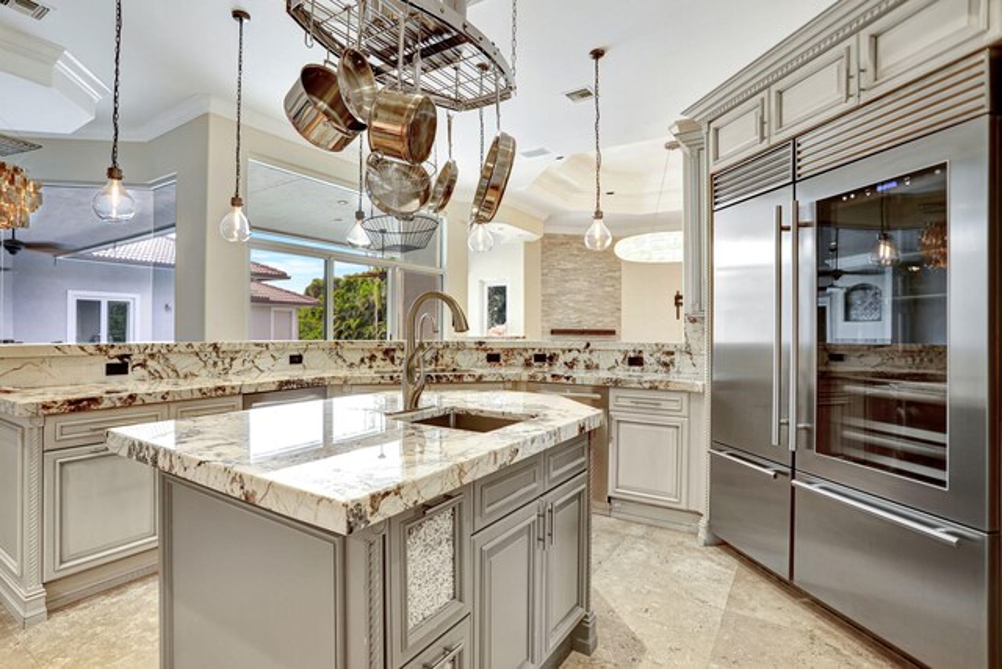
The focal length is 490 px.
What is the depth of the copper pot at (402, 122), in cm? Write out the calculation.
Endpoints: (402, 91), (402, 161)
Actual size ≈ 20.2 cm
Apparent size = 161 - 91 = 70 px
Distance from the camera = focal length × actual size / apparent size = 490 × 20.2 / 70 = 141.4 cm
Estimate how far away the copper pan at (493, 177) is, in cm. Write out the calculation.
Endpoints: (506, 132), (477, 224)
Actual size ≈ 38.2 cm
Apparent size = √((506 - 477)² + (224 - 132)²) = 96 px
Distance from the camera = focal length × actual size / apparent size = 490 × 38.2 / 96 = 195.0 cm
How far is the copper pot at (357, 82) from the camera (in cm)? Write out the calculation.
Endpoints: (343, 52), (368, 123)
Actual size ≈ 23.3 cm
Apparent size = √((368 - 343)² + (123 - 52)²) = 75 px
Distance from the camera = focal length × actual size / apparent size = 490 × 23.3 / 75 = 152.2 cm
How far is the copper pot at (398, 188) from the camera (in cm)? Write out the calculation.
Endpoints: (364, 184), (431, 184)
Actual size ≈ 25.8 cm
Apparent size = 431 - 364 = 67 px
Distance from the camera = focal length × actual size / apparent size = 490 × 25.8 / 67 = 188.7 cm
